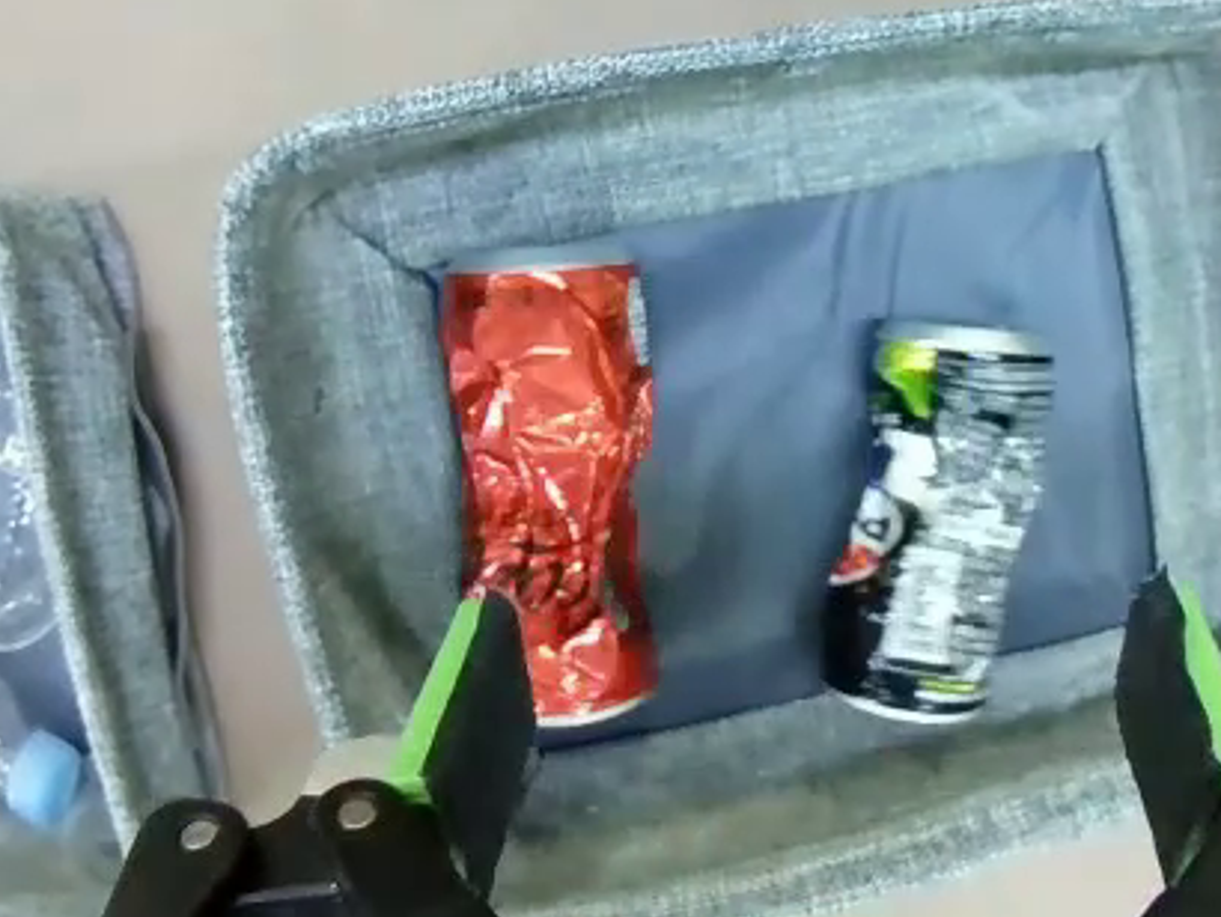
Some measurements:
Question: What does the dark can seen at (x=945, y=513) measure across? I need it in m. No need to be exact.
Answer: roughly 0.05 meters

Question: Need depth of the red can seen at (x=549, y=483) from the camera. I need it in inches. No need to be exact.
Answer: roughly 11 inches

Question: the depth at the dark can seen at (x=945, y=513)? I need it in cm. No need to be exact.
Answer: roughly 29 centimeters

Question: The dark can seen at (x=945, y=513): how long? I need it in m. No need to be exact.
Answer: roughly 0.11 meters

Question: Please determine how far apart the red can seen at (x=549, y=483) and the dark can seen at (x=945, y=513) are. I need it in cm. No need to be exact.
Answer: roughly 11 centimeters

